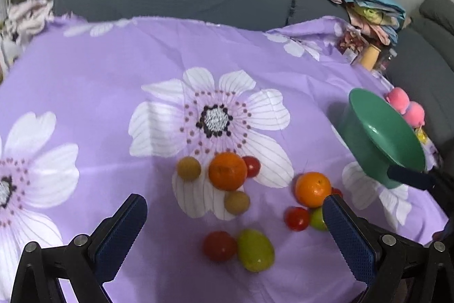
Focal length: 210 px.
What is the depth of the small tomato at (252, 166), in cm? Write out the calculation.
True size ~ 2.6 cm
Opposite edges: (250, 155), (255, 176)
Size in the image = sqrt((255 - 250)**2 + (176 - 155)**2) = 22 px
Distance from the camera = focal length * true size / size in the image = 210 * 2.6 / 22 = 24.8 cm
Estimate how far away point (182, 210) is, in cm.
19.2
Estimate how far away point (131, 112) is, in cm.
23.9
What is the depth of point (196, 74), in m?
0.335
